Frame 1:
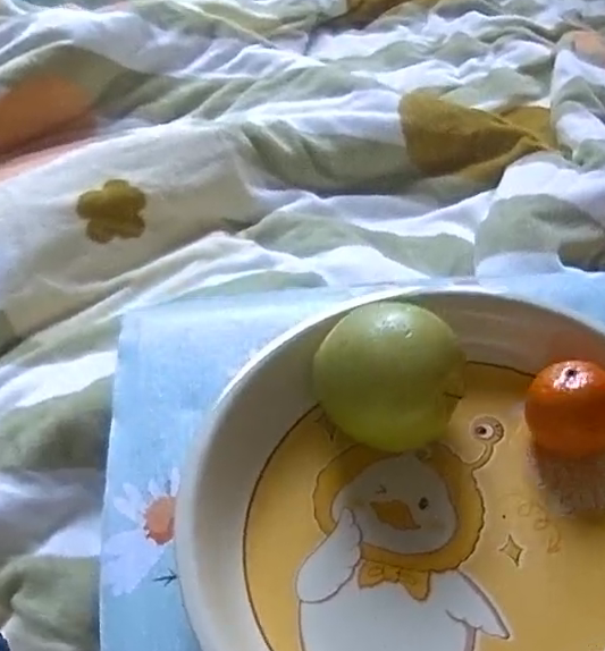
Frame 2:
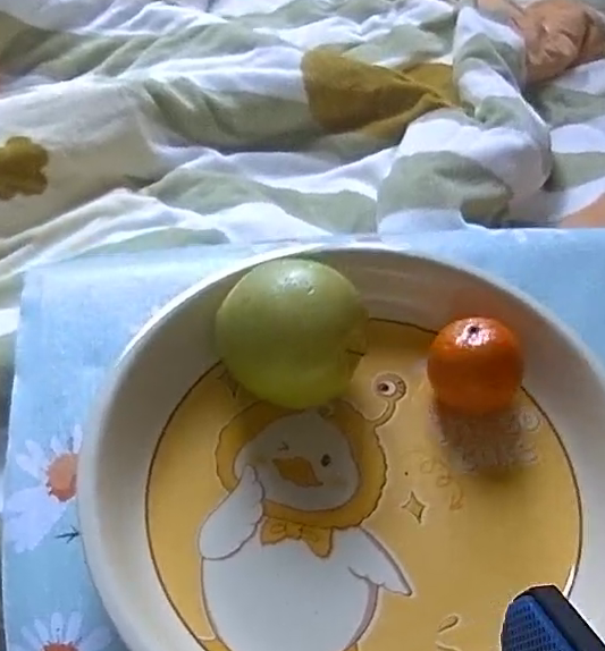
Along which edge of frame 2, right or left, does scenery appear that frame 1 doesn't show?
Right
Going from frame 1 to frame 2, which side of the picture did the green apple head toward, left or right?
Left
